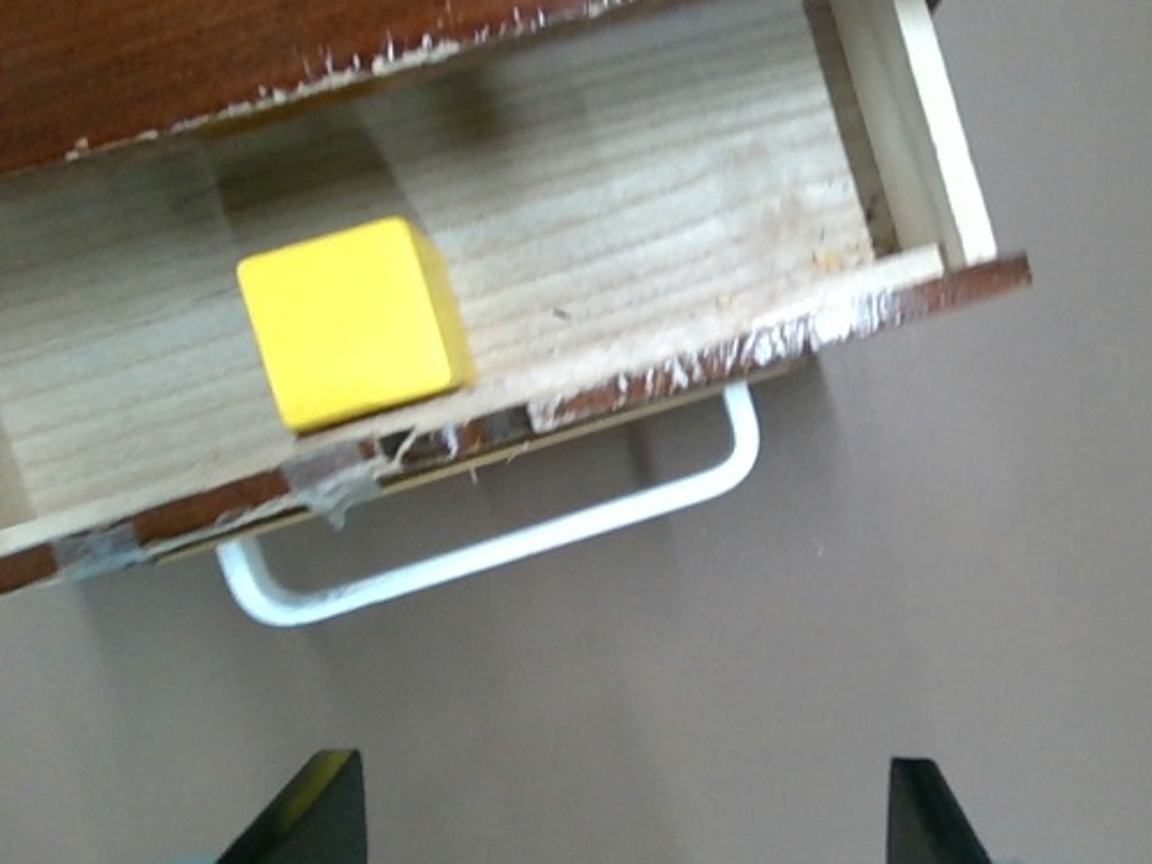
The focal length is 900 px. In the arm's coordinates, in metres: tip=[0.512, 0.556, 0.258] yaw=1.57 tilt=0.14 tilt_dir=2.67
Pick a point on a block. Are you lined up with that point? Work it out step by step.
Block: pixel (358, 322)
Where the gripper would land: (632, 584)
Offset right in the picture ≈ -0.076 m
Offset up in the picture ≈ 0.099 m
Picture right, in the arm's axes = (cos(yaw), sin(yaw)) = (cos(1.57), sin(1.57)) = (0.001, 1.000)
Picture up, in the arm's axes = (-sin(yaw), cos(yaw)) = (-1.000, 0.001)
Move = offset right × picture right + offset up × picture up = -0.076 × (0.001, 1.000) + 0.099 × (-1.000, 0.001) = (-0.099, -0.076) m
Goal = tip + move = (0.512, 0.556) + (-0.099, -0.076) = (0.413, 0.480) m
Length of the move = √((-0.099)² + (-0.076)²) = 0.125 m
Lined up (within 0.02 m)? 0.125 ≥ 0.02, so no
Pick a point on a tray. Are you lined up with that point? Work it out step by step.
Tray: pixel (645, 199)
Where the gripper would land: (632, 584)
Offset right in the picture ≈ 0.006 m
Offset up in the picture ≈ 0.149 m
Picture right, in the arm's axes = (cos(yaw), sin(yaw)) = (cos(1.57), sin(1.57)) = (0.001, 1.000)
Picture up, in the arm's axes = (-sin(yaw), cos(yaw)) = (-1.000, 0.001)
Move = offset right × picture right + offset up × picture up = 0.006 × (0.001, 1.000) + 0.149 × (-1.000, 0.001) = (-0.149, 0.006) m
Goal = tip + move = (0.512, 0.556) + (-0.149, 0.006) = (0.363, 0.562) m
Length of the move = √((-0.149)² + 0.006²) = 0.149 m
Lined up (within 0.02 m)? 0.149 ≥ 0.02, so no
